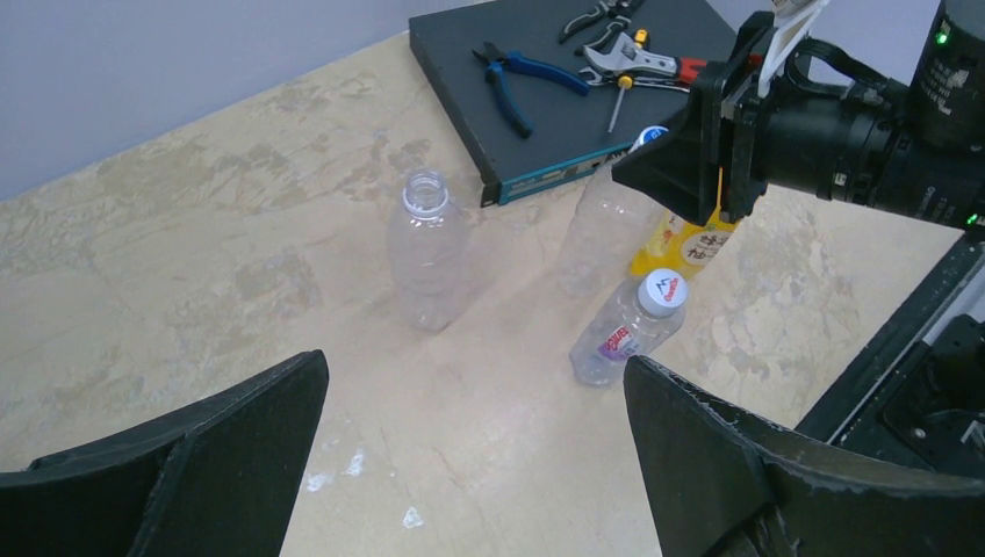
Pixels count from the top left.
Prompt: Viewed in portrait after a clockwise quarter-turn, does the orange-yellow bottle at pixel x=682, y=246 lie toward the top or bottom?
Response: bottom

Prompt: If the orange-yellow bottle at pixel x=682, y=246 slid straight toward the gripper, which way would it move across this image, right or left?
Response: left

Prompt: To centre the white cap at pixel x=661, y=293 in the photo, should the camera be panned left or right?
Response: right

